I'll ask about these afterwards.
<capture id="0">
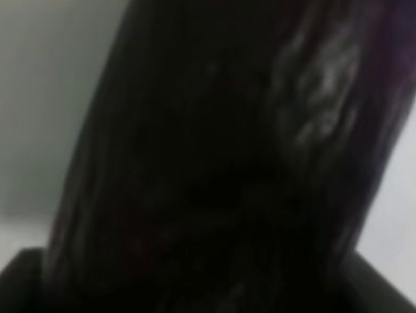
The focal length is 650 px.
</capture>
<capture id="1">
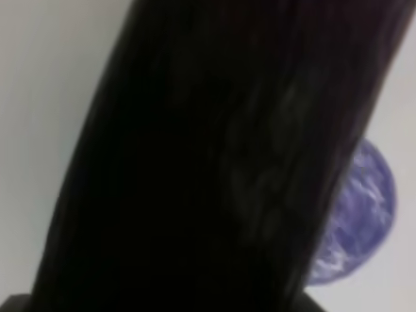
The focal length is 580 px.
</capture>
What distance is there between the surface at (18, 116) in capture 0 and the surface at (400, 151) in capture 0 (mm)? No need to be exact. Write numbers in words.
Seventy-eight millimetres

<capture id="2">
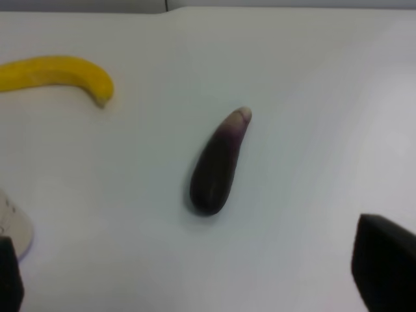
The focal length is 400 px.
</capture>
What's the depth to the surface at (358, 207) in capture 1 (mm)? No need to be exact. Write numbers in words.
Two hundred eighteen millimetres

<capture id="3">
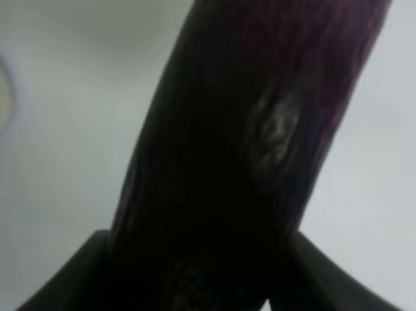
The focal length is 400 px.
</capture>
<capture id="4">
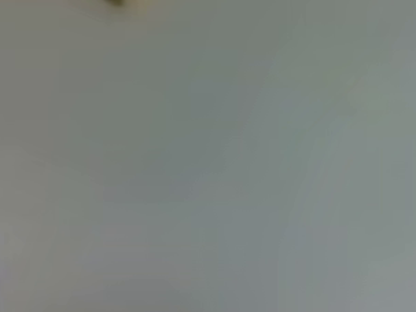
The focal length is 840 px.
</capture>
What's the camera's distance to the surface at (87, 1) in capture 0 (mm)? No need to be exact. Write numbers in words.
One hundred eighteen millimetres

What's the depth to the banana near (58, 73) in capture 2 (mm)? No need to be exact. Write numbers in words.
Five hundred eight millimetres

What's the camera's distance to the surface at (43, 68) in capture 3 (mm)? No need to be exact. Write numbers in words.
Two hundred twenty-six millimetres

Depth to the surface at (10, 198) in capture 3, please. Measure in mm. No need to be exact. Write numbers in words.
Two hundred fifty-two millimetres

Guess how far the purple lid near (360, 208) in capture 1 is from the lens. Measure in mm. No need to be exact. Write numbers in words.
Two hundred eighteen millimetres

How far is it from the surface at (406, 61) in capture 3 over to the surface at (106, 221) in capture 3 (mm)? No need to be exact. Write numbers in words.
Two hundred seven millimetres

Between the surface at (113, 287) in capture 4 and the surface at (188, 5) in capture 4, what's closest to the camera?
The surface at (113, 287) in capture 4

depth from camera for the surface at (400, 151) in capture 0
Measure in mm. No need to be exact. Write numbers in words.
One hundred thirty-seven millimetres

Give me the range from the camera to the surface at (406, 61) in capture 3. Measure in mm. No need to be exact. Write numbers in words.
Two hundred thirty-two millimetres

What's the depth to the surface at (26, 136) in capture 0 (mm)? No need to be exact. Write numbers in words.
One hundred thirty millimetres

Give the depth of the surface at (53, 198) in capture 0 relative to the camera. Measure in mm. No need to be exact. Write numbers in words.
One hundred thirty-seven millimetres

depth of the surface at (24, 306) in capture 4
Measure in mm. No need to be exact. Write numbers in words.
Four hundred nine millimetres

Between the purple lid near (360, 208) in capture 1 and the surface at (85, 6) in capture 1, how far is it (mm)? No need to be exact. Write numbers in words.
One hundred seventy-five millimetres

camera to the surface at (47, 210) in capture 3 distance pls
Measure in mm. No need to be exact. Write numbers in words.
Two hundred fifty-five millimetres

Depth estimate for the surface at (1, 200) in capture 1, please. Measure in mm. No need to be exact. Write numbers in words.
Three hundred fourteen millimetres

